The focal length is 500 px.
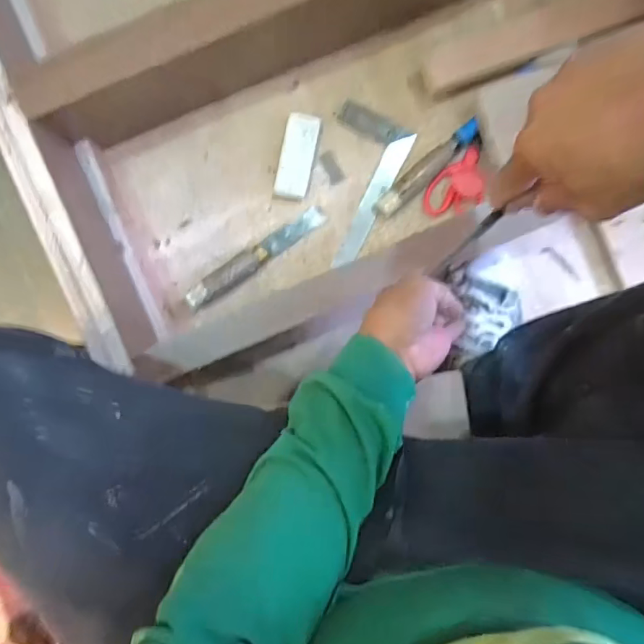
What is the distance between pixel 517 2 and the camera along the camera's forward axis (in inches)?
24.03

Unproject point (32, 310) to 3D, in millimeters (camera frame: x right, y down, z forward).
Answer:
(-529, -20, 904)

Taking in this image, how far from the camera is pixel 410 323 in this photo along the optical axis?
0.40 meters

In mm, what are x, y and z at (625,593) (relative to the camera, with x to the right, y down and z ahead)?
(182, 163, 298)

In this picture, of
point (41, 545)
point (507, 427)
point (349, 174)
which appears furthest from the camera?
point (349, 174)

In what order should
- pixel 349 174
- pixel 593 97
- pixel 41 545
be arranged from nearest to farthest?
pixel 593 97, pixel 41 545, pixel 349 174

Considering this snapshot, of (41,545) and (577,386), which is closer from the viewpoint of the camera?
(41,545)

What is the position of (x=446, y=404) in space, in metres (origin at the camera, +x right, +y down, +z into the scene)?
(0.124, 0.082, 0.495)

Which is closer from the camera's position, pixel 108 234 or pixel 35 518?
pixel 35 518

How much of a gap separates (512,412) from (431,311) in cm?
12.5

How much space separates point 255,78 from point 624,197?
49.2cm

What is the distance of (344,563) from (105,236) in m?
0.43

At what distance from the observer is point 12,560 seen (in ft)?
1.15

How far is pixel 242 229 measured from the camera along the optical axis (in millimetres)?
643

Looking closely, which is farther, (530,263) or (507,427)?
(530,263)

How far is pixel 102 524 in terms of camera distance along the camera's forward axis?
0.35 metres

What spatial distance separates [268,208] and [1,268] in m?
0.55

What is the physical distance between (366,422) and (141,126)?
482mm

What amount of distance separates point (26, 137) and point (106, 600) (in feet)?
1.38

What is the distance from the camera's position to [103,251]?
54.9cm

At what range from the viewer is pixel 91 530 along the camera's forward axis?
0.35 meters

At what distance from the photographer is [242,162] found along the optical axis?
2.086 feet

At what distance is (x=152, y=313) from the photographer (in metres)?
0.60
